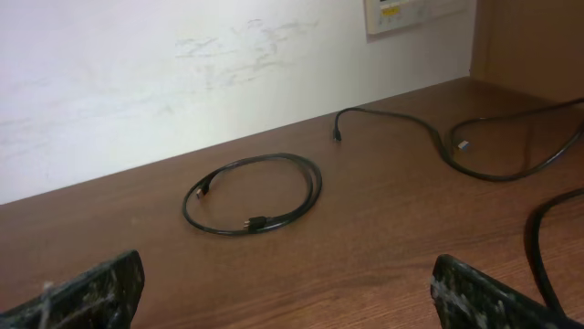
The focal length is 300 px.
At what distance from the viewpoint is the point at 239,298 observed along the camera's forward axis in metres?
0.29

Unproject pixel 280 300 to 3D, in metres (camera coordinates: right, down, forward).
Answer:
(-0.008, 0.129, 0.279)

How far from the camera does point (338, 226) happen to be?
0.35 meters

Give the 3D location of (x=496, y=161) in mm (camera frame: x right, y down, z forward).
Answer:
(277, -3, 392)

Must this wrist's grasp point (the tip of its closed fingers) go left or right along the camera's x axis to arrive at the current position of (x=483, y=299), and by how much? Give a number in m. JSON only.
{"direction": "right", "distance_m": 0.047}

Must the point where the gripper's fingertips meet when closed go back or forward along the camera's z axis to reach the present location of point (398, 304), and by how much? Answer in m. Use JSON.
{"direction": "forward", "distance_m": 0.157}

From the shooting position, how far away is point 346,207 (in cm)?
37.3

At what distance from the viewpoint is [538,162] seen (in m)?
0.38

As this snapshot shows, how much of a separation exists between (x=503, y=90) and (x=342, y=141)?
1.145 ft

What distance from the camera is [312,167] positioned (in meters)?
0.47

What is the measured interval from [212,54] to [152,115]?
16.4 cm

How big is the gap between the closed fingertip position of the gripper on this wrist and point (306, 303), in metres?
0.20

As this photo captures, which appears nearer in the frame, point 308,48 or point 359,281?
point 359,281

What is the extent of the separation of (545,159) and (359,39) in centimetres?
37.0

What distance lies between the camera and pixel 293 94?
1.996 feet

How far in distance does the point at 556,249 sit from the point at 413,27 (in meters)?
0.48

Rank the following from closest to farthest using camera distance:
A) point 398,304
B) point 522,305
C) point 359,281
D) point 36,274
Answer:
1. point 522,305
2. point 398,304
3. point 359,281
4. point 36,274

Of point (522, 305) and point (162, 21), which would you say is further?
point (162, 21)

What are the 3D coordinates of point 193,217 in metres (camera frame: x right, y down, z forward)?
(-0.135, 0.077, 0.420)

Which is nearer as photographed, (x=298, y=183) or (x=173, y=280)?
(x=173, y=280)

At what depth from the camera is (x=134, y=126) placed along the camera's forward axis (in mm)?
569

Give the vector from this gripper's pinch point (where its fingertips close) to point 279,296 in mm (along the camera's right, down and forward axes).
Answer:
(-9, 92, 187)

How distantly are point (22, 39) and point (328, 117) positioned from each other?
1.788ft

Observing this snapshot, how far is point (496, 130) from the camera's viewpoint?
460 mm

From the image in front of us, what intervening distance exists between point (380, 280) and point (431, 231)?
84mm

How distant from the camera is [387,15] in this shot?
0.57m

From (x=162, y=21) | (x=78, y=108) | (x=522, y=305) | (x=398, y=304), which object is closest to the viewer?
(x=522, y=305)
